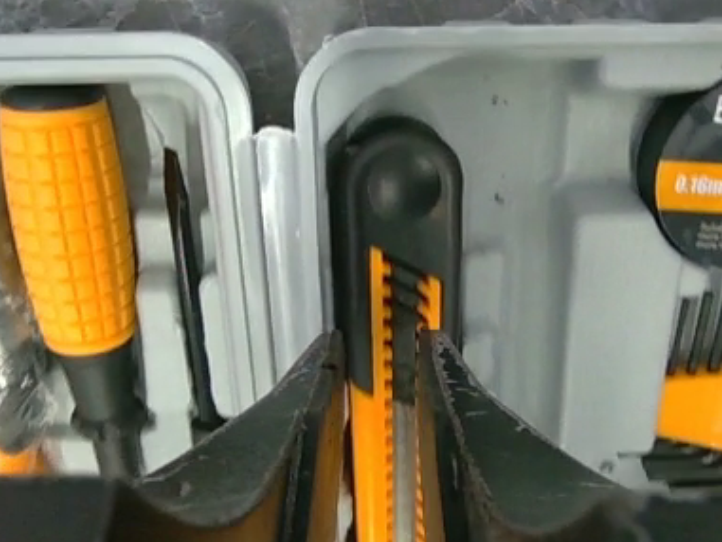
In the depth comparison of point column 279, row 533 and point column 402, row 429, the closer one is point column 279, row 533.
Looking through the camera, point column 688, row 370 is about 16.8 centimetres away.
From where the picture was taken, point column 82, row 76 is about 13.6 centimetres away.
A string stretched from point column 688, row 370 to point column 402, row 429 would measure 6.7 centimetres.
The estimated depth of point column 647, row 397 from the camera is 16.8 centimetres.
Point column 550, row 124 lies at roughly 15.4 centimetres from the camera.
